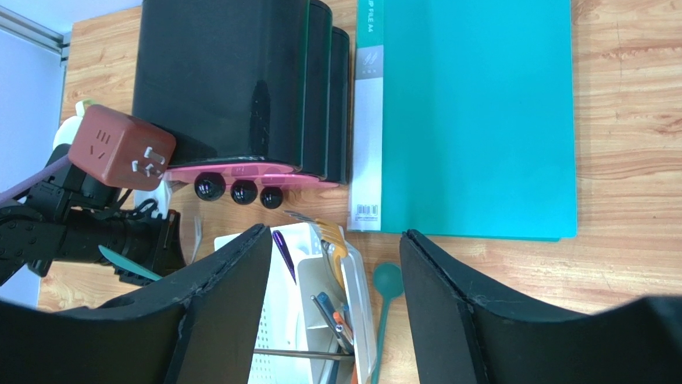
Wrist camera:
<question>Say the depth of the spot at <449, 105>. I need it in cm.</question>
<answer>about 42.9 cm</answer>
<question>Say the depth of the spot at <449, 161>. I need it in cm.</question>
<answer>about 42.4 cm</answer>
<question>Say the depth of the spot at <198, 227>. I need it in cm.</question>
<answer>about 56.2 cm</answer>
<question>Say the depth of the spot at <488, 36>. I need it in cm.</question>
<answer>about 41.7 cm</answer>
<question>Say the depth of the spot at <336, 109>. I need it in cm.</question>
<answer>about 43.6 cm</answer>
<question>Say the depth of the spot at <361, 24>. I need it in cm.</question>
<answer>about 48.1 cm</answer>
